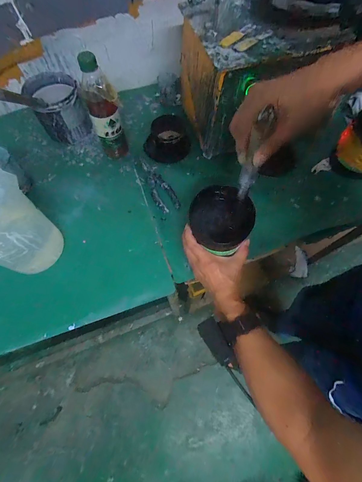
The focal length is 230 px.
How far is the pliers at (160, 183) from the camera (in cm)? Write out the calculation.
Opposite edges: (139, 161), (169, 210)
True size across the line of sight ≈ 14.4 cm
Apparent size = √((169 − 139)² + (210 − 161)²) = 57 px
Distance from the camera = focal length × true size / apparent size = 230 × 14.4 / 57 = 58.1 cm
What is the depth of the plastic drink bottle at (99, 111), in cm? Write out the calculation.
Opposite edges: (83, 51), (121, 157)
True size across the line of sight ≈ 25.2 cm
Apparent size = √((121 − 83)² + (157 − 51)²) = 113 px
Distance from the camera = focal length × true size / apparent size = 230 × 25.2 / 113 = 51.3 cm
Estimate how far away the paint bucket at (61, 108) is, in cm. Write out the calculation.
Opposite edges: (39, 73), (81, 140)
True size across the line of sight ≈ 20.2 cm
Apparent size = √((81 − 39)² + (140 − 73)²) = 79 px
Distance from the camera = focal length × true size / apparent size = 230 × 20.2 / 79 = 58.8 cm
